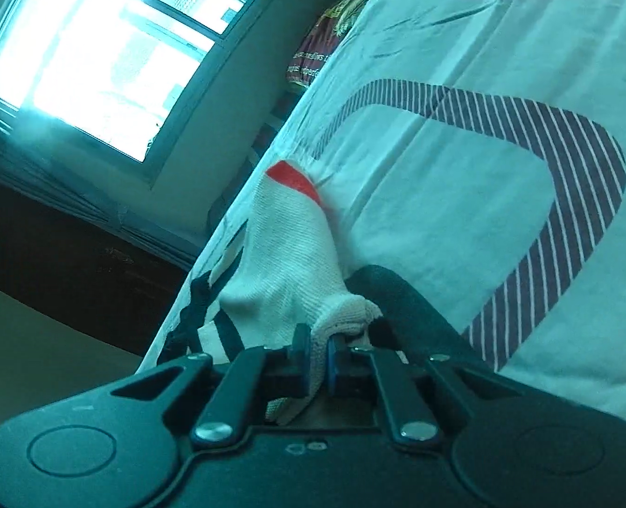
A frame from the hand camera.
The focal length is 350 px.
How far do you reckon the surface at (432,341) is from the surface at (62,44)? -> ~224 cm
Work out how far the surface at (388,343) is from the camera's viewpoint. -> ~14 cm
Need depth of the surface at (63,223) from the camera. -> ~168 cm
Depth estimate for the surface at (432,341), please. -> ~13 cm
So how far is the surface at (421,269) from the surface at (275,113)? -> ~172 cm
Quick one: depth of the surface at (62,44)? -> ~129 cm
